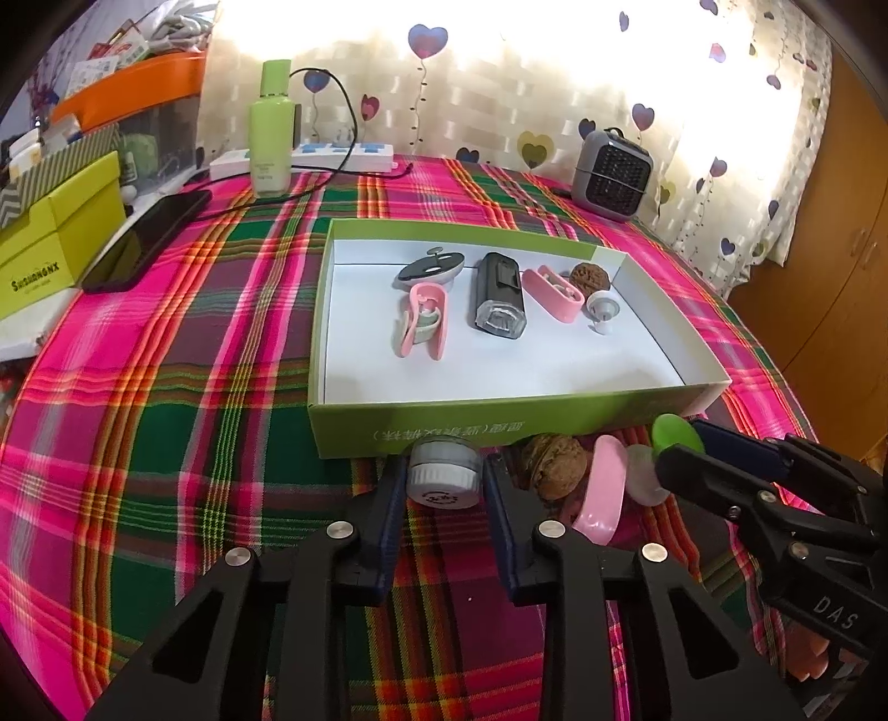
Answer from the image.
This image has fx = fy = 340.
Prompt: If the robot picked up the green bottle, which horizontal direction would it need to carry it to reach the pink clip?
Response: right

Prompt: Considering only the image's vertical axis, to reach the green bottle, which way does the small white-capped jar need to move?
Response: up

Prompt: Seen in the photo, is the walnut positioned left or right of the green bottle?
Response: right

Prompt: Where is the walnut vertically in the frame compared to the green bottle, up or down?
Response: down

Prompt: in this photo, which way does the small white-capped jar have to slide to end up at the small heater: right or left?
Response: right

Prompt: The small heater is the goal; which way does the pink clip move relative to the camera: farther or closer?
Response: farther

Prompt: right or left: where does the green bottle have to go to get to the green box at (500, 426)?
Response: right

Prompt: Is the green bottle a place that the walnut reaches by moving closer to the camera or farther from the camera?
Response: farther

